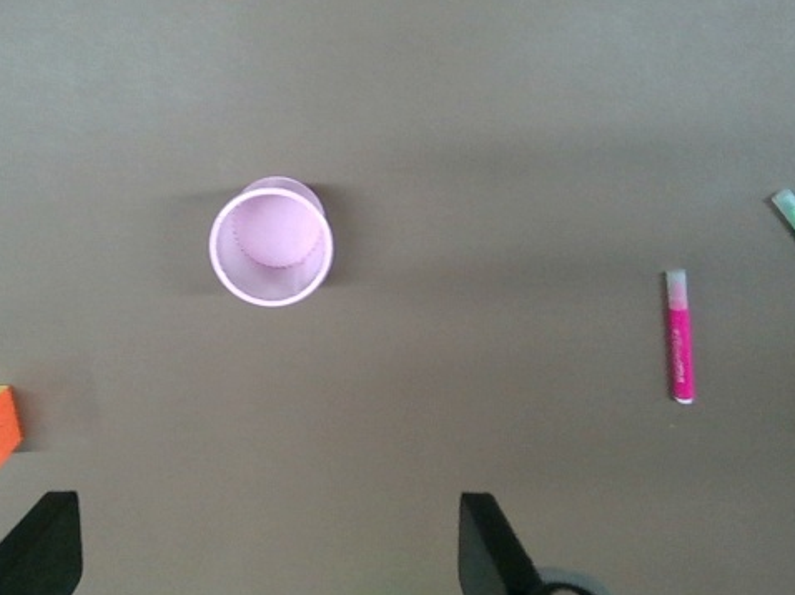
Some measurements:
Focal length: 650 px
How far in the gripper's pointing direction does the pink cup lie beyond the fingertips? About 409 mm along the axis.
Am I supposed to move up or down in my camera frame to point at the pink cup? Head up to aim at the pink cup.
